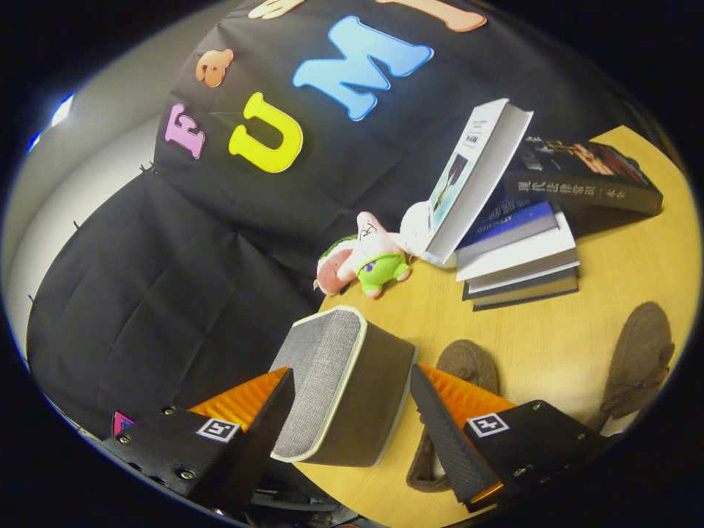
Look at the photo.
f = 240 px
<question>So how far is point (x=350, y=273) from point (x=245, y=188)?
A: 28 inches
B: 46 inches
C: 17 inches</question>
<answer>A</answer>
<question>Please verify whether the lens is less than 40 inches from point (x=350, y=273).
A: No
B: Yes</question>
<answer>B</answer>
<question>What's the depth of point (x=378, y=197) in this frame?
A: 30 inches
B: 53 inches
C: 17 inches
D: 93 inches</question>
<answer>A</answer>
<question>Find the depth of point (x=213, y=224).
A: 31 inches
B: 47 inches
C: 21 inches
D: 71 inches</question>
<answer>B</answer>
